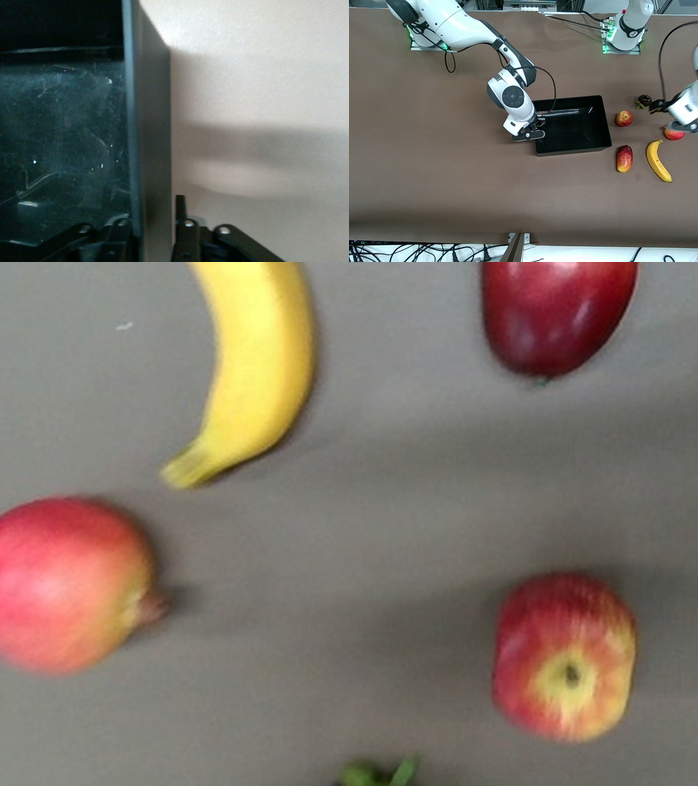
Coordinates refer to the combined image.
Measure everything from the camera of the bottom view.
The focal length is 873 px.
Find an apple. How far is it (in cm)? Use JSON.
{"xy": [562, 656], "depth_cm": 37.0}
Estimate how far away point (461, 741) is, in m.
0.450
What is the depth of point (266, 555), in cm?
42.4
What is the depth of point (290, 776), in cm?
46.0
